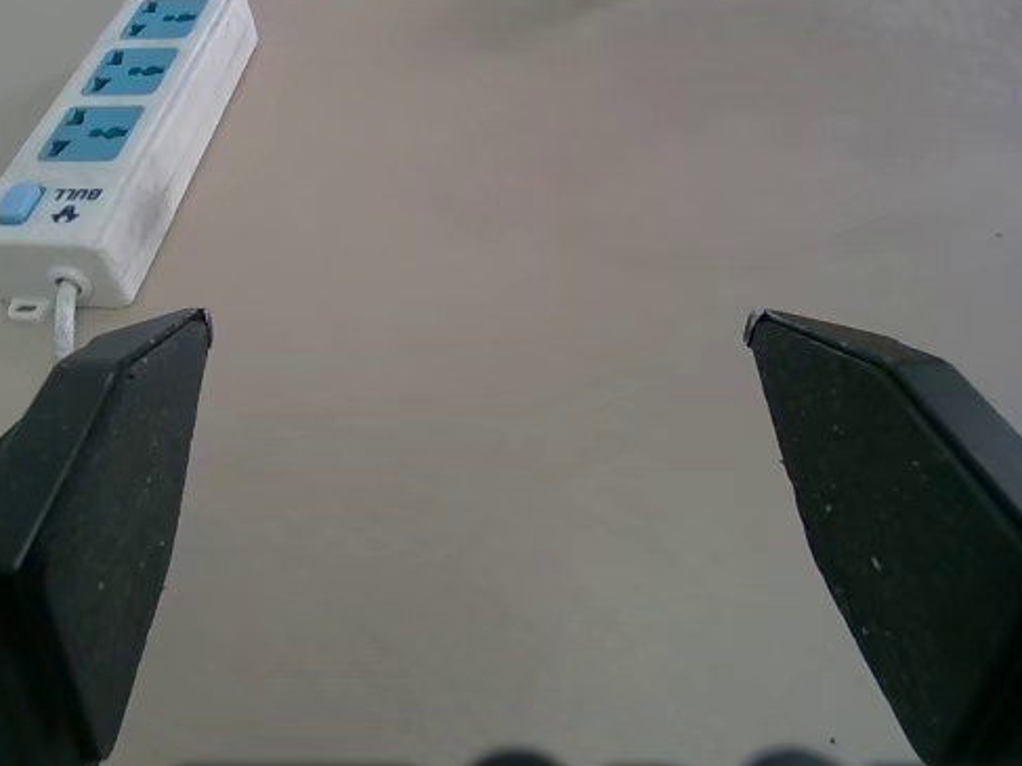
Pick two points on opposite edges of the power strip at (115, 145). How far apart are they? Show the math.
Physical size ≈ 6.4 cm
Endpoints: (54, 103), (184, 193)
Size in the image = √((184 − 54)² + (193 − 103)²) = 158 px
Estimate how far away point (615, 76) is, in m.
0.354
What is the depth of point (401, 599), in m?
0.213
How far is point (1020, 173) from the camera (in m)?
0.294
